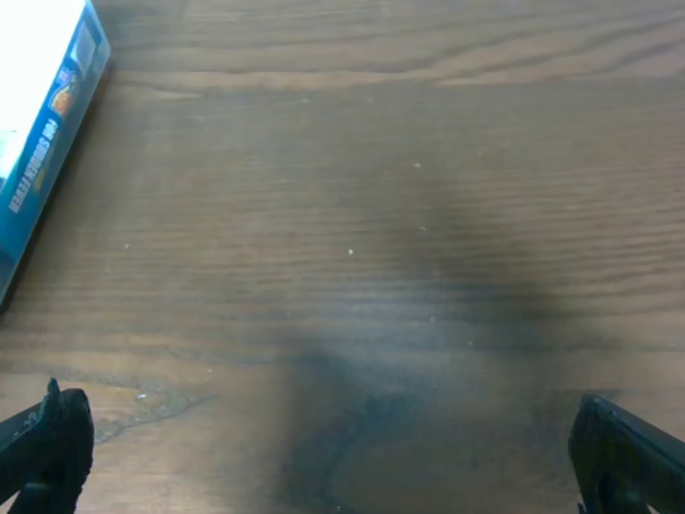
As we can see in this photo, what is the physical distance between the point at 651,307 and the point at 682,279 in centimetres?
2.2

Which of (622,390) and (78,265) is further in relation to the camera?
(78,265)

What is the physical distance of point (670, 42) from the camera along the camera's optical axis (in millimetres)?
298

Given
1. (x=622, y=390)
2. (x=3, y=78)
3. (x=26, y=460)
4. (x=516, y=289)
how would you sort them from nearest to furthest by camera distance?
1. (x=26, y=460)
2. (x=622, y=390)
3. (x=516, y=289)
4. (x=3, y=78)

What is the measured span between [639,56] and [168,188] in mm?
285

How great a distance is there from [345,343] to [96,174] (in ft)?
0.548

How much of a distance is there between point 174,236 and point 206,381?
7.7cm

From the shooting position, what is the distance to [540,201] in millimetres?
239

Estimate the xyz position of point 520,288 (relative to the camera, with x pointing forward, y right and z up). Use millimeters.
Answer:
(214, 78, -14)

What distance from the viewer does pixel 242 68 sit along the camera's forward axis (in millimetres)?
302

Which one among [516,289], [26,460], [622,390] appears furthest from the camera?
[516,289]

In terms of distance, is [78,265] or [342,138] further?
[342,138]

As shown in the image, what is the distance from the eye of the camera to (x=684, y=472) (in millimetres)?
68

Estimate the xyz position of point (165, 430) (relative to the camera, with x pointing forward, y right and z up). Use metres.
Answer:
(0.187, -0.069, -0.068)

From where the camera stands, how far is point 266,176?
25.4 centimetres

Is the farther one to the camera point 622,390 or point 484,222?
point 484,222

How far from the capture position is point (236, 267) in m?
0.225

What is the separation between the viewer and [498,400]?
0.189 metres

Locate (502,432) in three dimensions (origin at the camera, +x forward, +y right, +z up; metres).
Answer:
(0.183, 0.060, -0.065)

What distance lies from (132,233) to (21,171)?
59mm

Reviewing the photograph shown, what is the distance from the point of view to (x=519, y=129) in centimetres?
26.4

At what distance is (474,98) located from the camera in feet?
0.915

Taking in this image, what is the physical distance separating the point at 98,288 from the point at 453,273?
16.3 centimetres
